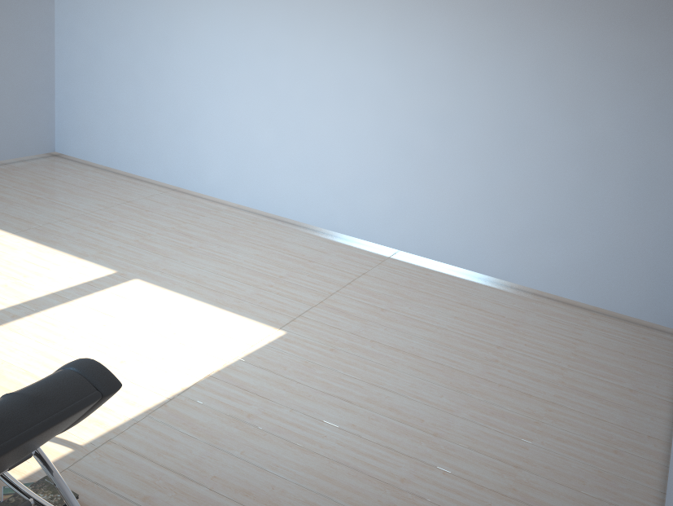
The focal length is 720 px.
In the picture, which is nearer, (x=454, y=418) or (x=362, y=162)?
(x=454, y=418)

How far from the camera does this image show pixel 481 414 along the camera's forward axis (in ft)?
12.8

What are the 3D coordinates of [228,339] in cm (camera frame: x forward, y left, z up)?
(434, 65, -52)

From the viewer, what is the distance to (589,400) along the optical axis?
13.8 ft

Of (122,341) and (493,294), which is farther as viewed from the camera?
(493,294)

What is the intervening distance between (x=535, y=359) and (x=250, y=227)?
110 inches

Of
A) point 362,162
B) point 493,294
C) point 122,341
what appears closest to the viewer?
point 122,341

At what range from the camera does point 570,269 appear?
553cm

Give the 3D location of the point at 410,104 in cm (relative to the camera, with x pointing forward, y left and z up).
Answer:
(578, -59, 119)

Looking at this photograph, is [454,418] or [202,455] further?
[454,418]

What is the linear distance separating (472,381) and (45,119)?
17.9 feet

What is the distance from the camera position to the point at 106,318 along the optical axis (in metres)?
4.39

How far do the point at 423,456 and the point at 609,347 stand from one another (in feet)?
6.85

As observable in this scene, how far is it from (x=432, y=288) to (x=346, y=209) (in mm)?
1191

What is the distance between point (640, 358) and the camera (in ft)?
15.9

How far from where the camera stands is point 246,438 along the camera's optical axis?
343 centimetres

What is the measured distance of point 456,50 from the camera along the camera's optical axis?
5.50m

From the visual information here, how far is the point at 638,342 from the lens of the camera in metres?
5.08

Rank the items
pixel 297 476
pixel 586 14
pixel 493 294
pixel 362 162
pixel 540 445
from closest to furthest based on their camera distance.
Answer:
pixel 297 476 < pixel 540 445 < pixel 586 14 < pixel 493 294 < pixel 362 162

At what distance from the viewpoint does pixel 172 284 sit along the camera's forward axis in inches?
196

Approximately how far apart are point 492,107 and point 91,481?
3901 millimetres

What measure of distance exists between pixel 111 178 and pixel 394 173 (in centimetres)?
299

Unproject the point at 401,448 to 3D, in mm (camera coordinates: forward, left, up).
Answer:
(3520, -317, -951)
